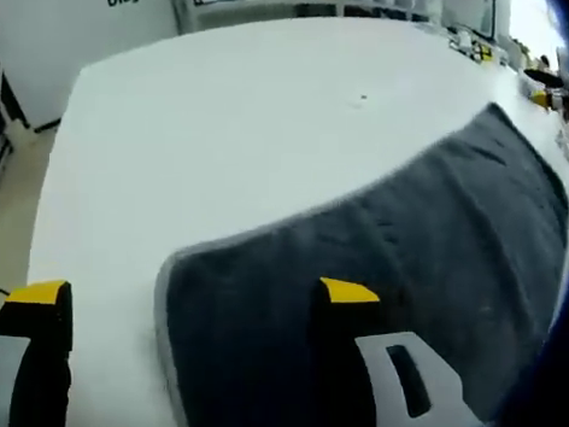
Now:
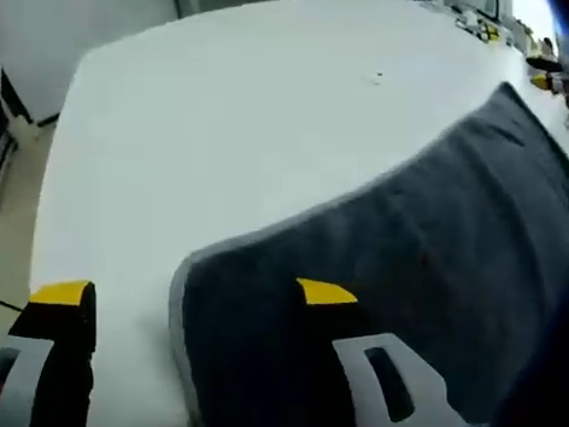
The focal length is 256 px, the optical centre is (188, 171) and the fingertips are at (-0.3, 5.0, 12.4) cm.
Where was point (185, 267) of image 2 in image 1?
[169, 264]
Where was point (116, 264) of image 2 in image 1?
[103, 263]
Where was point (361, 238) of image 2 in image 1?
[325, 249]
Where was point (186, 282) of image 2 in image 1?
[170, 279]
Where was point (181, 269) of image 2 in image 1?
[165, 266]
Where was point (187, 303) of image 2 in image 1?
[170, 301]
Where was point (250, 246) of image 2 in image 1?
[225, 250]
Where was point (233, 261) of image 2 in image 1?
[209, 261]
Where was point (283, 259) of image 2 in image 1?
[253, 263]
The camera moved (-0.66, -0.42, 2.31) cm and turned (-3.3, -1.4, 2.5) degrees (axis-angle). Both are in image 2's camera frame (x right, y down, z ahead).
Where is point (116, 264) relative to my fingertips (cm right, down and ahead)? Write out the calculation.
Match in image 1: (103, 263)
Lens distortion: too large to triangulate
Depth ≈ 18.5 cm
Right of the camera ≈ -5.7 cm
Down from the camera ≈ 7.3 cm
From the fingertips = (right, down, depth) − fingertips = (-5.7, 7.3, 18.5) − (-0.3, 5.0, 12.4) = (-5.4, 2.3, 6.1) cm
Is that point where the fingertips would close? no
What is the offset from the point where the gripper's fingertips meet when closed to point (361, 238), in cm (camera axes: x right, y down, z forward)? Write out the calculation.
Match in image 1: (325, 249)
Lens distortion: too large to triangulate
Depth ≈ 14.3 cm
Right of the camera ≈ 11.9 cm
Down from the camera ≈ 4.6 cm
From the fingertips = (right, down, depth) − fingertips = (11.9, 4.6, 14.3) − (-0.3, 5.0, 12.4) = (12.2, -0.4, 1.9) cm
Is that point where the fingertips would close? no
